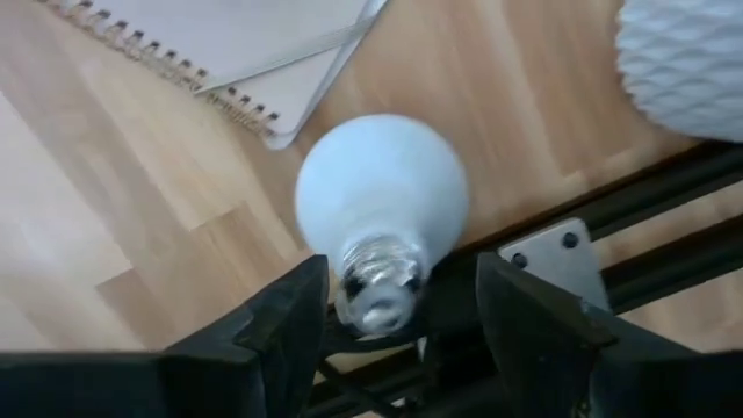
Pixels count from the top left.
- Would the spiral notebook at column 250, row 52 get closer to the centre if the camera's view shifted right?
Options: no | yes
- no
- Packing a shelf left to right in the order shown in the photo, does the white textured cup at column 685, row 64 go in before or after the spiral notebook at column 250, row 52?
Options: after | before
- after
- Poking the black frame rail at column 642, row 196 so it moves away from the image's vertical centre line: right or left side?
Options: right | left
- left
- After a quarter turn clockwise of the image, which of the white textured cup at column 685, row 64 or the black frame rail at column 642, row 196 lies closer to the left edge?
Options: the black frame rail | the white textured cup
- the black frame rail
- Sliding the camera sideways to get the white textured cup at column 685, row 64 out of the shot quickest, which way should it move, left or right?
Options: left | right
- left
